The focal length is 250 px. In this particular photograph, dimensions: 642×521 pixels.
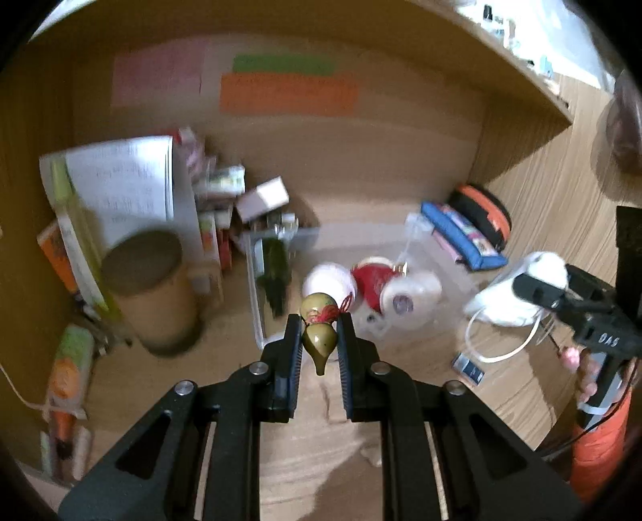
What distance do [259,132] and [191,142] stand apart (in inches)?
4.27

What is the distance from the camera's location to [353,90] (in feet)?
1.04

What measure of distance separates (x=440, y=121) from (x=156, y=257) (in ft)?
1.66

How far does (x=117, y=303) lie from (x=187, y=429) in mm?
186

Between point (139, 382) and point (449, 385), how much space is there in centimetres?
28.3

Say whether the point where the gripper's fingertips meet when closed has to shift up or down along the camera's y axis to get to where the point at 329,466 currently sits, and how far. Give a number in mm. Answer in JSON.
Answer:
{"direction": "down", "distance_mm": 150}

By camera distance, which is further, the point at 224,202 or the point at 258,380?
the point at 224,202

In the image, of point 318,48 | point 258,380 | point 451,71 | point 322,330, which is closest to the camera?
point 258,380

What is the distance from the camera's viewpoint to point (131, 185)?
0.16 meters

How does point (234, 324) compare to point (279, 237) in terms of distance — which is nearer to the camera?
point (234, 324)

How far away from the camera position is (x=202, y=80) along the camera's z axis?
0.799 ft

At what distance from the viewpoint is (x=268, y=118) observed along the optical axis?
12.27 inches

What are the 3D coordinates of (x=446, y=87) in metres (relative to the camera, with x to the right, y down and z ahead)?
(0.238, -0.327, 0.337)

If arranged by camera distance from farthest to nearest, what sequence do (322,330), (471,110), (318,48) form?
1. (471,110)
2. (318,48)
3. (322,330)

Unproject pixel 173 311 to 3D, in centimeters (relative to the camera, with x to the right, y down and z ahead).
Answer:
(-13.7, 4.8, 19.5)

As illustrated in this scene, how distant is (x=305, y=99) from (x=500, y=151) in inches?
15.96

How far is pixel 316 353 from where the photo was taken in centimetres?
10.5

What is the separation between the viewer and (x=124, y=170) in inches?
6.07

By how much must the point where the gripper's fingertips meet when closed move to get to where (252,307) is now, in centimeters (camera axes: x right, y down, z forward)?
(-6.0, 0.7, 8.0)

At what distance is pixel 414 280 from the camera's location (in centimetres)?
27.0

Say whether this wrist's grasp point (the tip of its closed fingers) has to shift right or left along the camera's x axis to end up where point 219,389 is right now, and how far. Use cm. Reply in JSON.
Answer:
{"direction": "left", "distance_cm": 3.4}

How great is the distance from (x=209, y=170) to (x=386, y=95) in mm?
302

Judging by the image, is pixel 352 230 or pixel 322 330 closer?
pixel 322 330

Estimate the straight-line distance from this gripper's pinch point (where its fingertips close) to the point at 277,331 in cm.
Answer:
13.1

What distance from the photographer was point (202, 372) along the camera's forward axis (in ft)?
0.72

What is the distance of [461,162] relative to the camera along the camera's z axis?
0.46 m

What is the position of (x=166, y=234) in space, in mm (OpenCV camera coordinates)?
(-154, -25, 210)
